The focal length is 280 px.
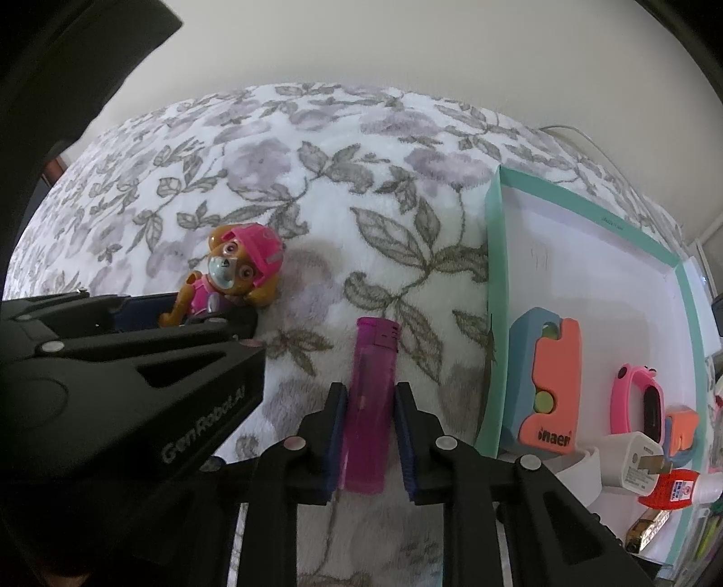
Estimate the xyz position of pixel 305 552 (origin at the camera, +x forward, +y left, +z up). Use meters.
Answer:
(0.095, 0.029, -0.111)

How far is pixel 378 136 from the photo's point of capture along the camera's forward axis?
203 mm

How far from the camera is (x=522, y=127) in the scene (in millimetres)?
229

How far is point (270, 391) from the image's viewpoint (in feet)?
0.415

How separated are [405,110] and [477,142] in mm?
84

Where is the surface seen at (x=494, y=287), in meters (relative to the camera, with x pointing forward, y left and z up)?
(0.132, -0.066, 0.015)

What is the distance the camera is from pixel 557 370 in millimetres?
100

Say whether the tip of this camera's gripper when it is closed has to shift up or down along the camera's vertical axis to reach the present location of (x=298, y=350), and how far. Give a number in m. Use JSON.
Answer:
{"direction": "up", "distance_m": 0.020}

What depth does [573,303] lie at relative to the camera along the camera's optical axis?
14.1 centimetres

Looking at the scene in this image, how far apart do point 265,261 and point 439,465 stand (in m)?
0.112

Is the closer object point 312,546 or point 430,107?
point 312,546

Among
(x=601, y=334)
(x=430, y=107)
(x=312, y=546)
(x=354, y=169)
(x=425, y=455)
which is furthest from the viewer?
(x=430, y=107)

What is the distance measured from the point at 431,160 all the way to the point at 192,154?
23.6cm

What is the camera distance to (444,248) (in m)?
0.158

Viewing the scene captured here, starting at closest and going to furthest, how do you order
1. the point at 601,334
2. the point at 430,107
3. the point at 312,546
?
the point at 312,546 → the point at 601,334 → the point at 430,107

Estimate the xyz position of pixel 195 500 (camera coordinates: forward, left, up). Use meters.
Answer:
(0.051, 0.045, -0.048)

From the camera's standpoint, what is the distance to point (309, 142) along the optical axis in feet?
0.660

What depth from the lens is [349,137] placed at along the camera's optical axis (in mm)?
203

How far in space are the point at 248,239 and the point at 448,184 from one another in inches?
5.63

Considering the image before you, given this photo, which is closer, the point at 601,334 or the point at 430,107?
the point at 601,334

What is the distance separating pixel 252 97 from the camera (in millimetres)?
258

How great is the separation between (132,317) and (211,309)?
0.137 feet

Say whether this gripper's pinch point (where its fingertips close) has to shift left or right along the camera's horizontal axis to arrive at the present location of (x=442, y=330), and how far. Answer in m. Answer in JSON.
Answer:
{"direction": "right", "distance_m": 0.037}

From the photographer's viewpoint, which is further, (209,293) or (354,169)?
(354,169)

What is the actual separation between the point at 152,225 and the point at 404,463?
0.804 ft

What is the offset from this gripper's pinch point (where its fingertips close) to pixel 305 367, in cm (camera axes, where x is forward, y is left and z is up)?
(0.2, 3.1, 1.3)

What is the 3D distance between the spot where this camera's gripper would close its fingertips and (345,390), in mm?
17
